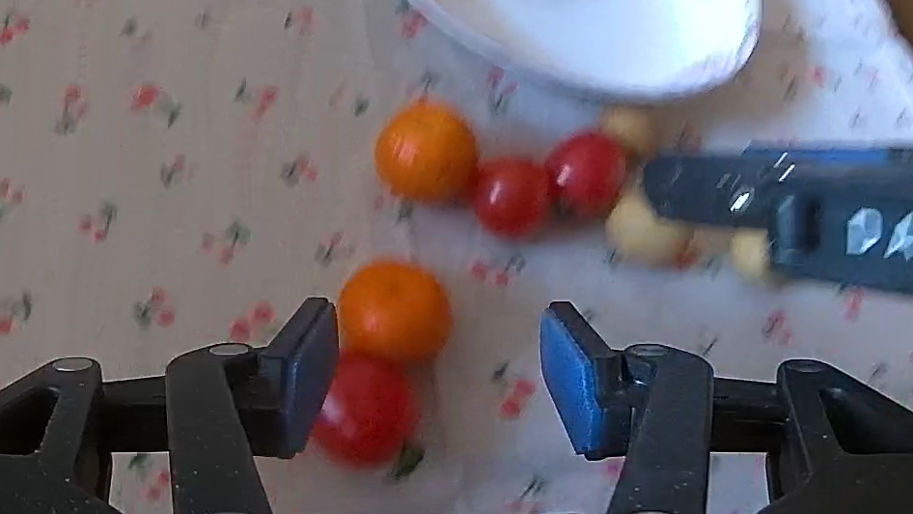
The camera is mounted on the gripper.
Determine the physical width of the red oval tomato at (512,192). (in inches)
1.0 in.
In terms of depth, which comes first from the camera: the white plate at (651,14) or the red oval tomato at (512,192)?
The red oval tomato.
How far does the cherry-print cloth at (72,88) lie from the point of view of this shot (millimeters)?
236 mm.
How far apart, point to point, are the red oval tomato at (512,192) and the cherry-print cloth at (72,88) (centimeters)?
16.1 cm.
